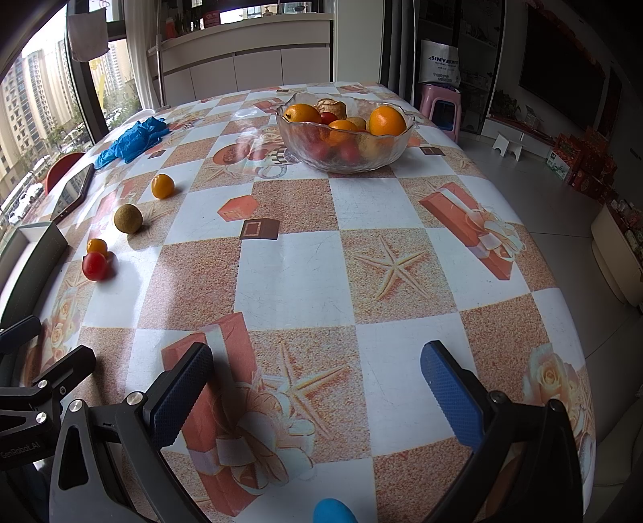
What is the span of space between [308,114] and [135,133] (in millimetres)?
308

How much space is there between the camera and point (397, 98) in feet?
1.19

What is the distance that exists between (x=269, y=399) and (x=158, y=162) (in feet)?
0.99

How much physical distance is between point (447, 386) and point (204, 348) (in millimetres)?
105

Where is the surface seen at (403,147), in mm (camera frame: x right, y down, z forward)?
(74, -108, 179)

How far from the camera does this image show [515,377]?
0.09 metres

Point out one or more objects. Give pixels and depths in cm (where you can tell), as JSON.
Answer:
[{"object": "glass bowl", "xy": [345, 132]}, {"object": "pink stool", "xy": [440, 103], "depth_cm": 115.3}]

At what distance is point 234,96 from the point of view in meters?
0.42

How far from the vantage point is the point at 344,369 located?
109mm

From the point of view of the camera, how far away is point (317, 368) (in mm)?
109

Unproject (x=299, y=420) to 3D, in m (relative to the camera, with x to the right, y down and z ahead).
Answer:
(-0.007, 0.064, 0.095)

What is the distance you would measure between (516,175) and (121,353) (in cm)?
226.8

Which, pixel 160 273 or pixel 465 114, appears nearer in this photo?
pixel 160 273

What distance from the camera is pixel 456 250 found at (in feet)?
0.48

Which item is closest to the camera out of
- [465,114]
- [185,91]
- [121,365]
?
[121,365]

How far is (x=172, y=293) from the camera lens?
0.433 ft

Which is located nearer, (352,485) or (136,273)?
(352,485)

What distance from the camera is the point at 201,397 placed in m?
0.10
